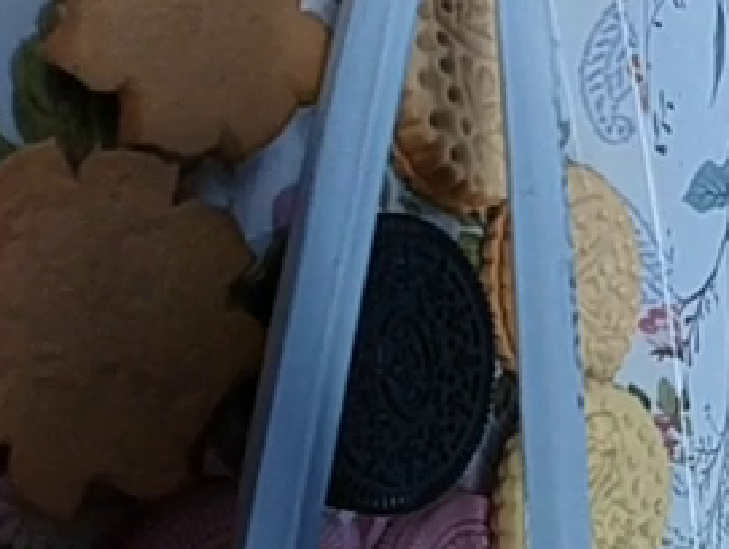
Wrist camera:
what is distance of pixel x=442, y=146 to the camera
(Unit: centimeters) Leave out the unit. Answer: 15.2
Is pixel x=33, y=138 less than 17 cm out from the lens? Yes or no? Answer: yes
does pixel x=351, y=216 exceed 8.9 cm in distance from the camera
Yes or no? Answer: yes
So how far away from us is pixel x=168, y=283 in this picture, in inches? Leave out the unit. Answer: 4.2
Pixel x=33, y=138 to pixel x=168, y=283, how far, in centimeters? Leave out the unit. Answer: 2.7
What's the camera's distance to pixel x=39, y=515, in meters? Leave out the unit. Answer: 0.108
